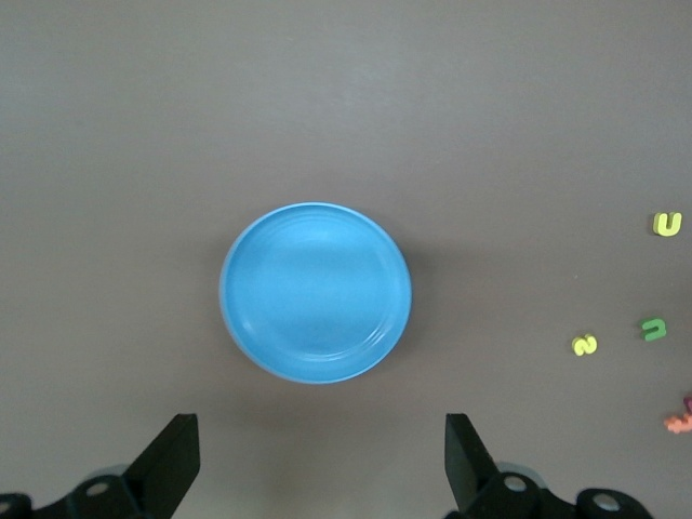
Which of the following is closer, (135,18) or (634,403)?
(135,18)

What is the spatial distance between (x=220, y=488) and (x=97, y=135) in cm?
43.2

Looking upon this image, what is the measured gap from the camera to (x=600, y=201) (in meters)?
0.434

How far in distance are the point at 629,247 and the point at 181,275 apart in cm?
48.5

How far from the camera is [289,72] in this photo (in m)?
0.406

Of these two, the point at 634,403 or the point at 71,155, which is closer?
the point at 71,155

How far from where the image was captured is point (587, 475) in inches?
20.15

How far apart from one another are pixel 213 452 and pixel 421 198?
389mm

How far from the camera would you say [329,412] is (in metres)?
0.493

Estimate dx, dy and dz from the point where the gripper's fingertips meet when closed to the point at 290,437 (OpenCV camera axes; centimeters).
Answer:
(-6.0, 14.6, 33.7)

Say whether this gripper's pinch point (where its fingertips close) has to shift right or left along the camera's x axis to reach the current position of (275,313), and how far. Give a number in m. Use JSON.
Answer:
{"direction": "left", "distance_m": 0.070}

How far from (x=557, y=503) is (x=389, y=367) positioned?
37.9 centimetres

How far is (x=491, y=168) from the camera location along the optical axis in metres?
0.427

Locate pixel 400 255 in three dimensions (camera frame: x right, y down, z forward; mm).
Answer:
(52, -9, 425)

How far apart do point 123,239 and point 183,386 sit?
7.10 inches

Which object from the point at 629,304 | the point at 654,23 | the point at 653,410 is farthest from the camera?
the point at 653,410

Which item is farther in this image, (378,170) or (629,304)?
(629,304)

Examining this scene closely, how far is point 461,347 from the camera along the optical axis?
473 millimetres

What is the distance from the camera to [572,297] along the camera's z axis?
459mm

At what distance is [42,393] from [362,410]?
0.378 meters

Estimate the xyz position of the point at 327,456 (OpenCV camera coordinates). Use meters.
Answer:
(-0.027, 0.234, 0.507)

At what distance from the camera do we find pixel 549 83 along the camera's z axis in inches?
16.03

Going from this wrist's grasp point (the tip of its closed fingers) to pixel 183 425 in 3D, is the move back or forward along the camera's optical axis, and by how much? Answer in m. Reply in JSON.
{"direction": "back", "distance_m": 0.026}

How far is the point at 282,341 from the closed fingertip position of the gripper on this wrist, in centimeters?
30.6

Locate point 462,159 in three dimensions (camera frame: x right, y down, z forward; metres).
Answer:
(0.115, -0.106, 0.425)

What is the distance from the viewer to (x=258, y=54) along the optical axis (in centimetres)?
40.3

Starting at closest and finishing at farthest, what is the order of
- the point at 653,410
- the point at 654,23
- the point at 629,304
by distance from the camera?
the point at 654,23
the point at 629,304
the point at 653,410
